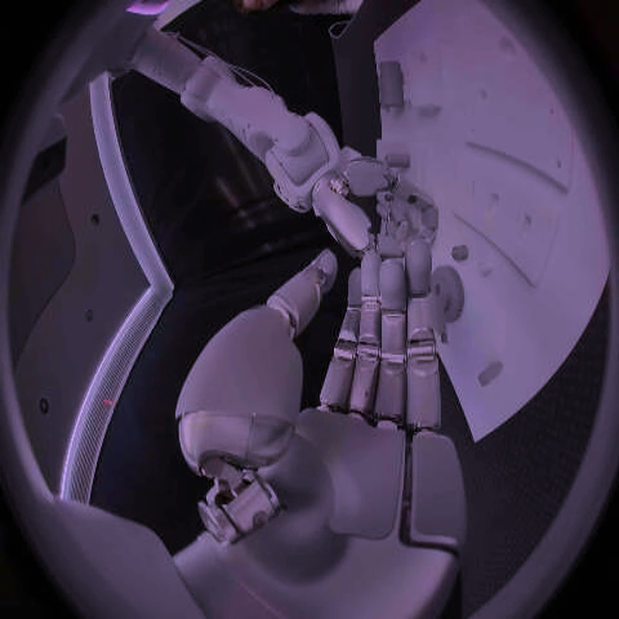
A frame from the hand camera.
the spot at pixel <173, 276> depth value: 121.9 cm
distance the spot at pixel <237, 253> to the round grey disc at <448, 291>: 133.2 cm
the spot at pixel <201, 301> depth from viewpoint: 120.8 cm
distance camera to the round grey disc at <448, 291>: 17.5 cm
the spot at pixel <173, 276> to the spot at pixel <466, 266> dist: 176.2 cm
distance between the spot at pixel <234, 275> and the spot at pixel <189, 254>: 40.0 cm
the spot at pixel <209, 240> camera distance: 110.7 cm
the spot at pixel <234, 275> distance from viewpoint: 129.2 cm
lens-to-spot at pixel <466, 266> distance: 14.9 cm
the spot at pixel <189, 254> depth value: 113.7 cm
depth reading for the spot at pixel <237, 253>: 122.9 cm
